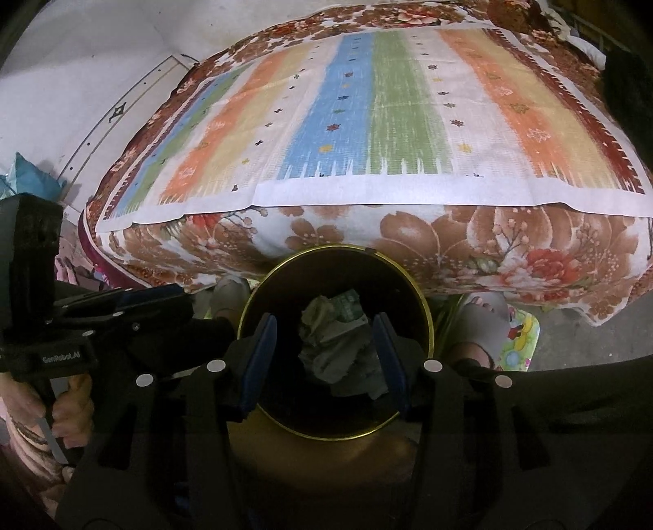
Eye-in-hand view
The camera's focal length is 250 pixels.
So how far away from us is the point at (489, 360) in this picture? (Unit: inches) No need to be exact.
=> 13 in
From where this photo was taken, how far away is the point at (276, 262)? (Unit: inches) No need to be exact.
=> 16 in
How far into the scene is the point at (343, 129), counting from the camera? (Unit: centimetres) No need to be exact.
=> 35 cm
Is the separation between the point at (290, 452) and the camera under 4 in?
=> no
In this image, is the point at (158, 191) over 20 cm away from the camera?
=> yes
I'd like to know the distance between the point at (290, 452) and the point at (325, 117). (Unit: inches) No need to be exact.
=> 20 in
